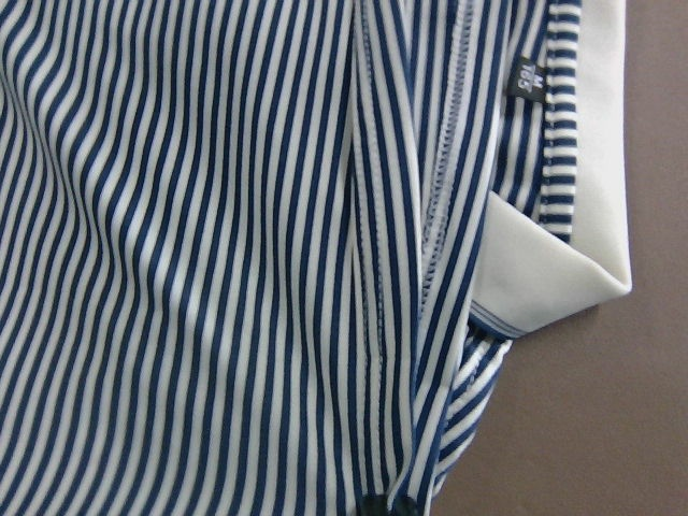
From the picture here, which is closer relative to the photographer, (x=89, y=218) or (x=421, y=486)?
(x=421, y=486)

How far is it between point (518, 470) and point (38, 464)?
166 millimetres

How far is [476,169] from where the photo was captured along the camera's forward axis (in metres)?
0.179

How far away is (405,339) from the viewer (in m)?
0.166

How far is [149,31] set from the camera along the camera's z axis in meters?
0.194

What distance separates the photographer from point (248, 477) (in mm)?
168

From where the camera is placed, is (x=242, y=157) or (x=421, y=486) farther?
(x=242, y=157)

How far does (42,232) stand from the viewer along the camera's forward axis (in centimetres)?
18.5

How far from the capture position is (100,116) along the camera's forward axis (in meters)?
0.191

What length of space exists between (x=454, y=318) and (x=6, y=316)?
6.34 inches

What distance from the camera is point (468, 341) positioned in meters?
0.175

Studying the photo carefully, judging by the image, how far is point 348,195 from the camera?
181 mm

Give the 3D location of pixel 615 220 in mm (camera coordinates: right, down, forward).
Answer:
(94, -12, 174)

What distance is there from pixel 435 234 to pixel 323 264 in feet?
0.138

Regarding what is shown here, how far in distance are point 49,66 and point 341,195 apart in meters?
0.128

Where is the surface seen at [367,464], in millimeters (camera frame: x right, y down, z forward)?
(7, 70, 166)

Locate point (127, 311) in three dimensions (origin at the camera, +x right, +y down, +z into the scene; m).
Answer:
(-0.077, 0.020, 0.177)

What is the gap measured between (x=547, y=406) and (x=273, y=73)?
0.156 metres

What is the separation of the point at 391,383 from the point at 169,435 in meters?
0.079

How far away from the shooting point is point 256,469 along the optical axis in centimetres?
16.8
